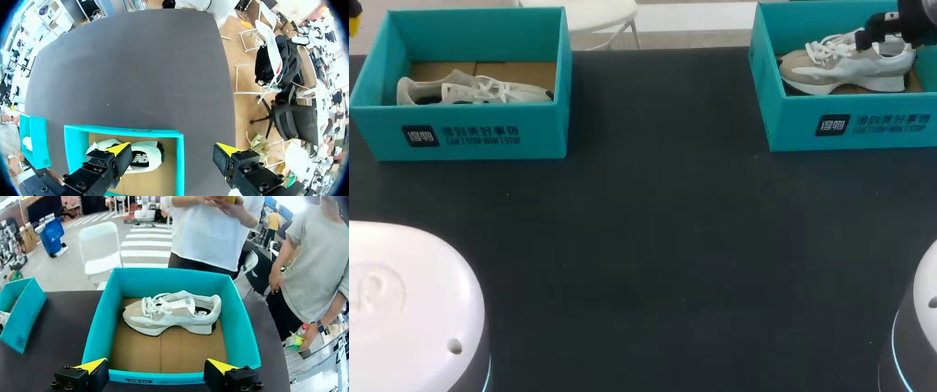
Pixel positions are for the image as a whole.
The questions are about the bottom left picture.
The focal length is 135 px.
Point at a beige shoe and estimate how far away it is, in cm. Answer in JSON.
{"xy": [174, 311], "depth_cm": 33.2}
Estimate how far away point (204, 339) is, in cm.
39.8
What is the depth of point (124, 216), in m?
3.705
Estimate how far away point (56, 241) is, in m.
2.085
